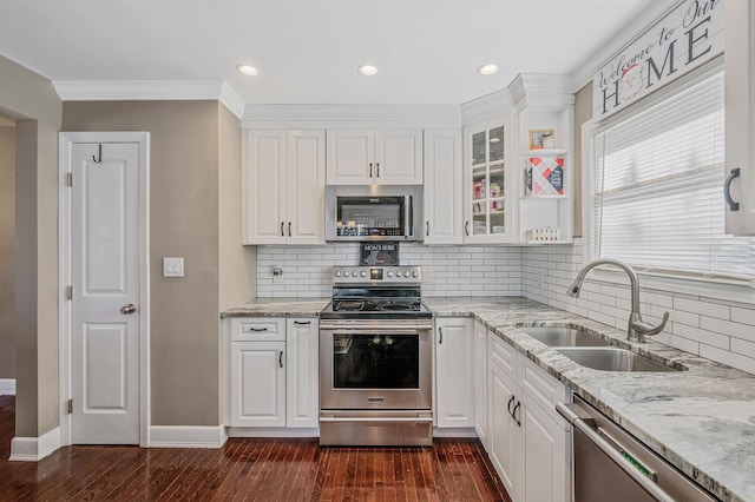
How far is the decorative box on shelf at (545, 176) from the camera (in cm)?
253.1
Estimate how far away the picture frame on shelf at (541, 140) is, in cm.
260.0
